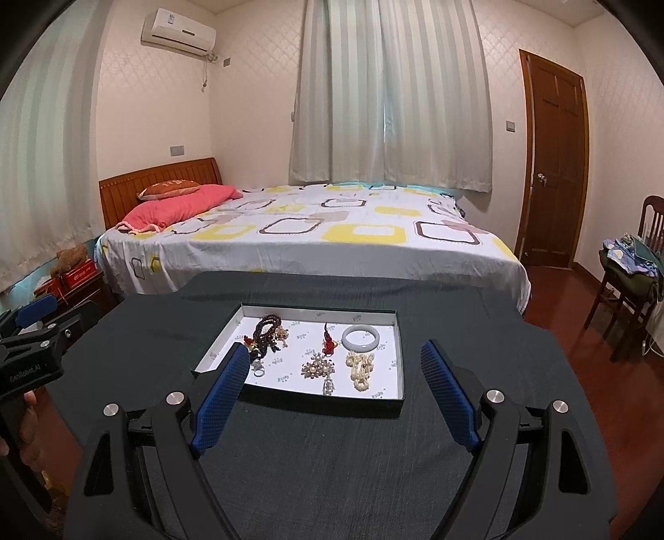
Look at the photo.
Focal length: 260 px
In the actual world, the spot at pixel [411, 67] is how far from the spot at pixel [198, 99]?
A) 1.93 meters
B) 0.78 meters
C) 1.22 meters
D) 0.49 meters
A) 1.93 meters
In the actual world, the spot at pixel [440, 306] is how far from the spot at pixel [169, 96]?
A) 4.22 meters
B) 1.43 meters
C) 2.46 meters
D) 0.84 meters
C) 2.46 meters
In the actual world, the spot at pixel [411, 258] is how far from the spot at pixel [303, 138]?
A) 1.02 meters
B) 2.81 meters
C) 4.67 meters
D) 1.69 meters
D) 1.69 meters
